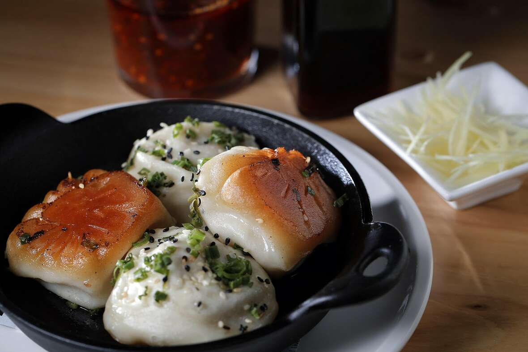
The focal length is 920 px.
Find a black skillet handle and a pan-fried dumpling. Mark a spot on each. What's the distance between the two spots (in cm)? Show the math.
Black skillet handle: at (354, 272), depth ≈ 30.5 cm
Pan-fried dumpling: at (187, 292), depth ≈ 30.8 cm
Offset across the image ≈ 5.6 cm
Depth offset = 30.8 − 30.5 = 0.3 cm
Total distance = √(offset across the image² + depth offset²) = √(5.6² + 0.3²) = 5.6 cm
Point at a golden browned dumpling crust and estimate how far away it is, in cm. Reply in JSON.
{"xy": [83, 234], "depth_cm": 33.1}
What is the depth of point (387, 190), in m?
0.395
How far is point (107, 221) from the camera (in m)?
0.335
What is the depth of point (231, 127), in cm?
40.6
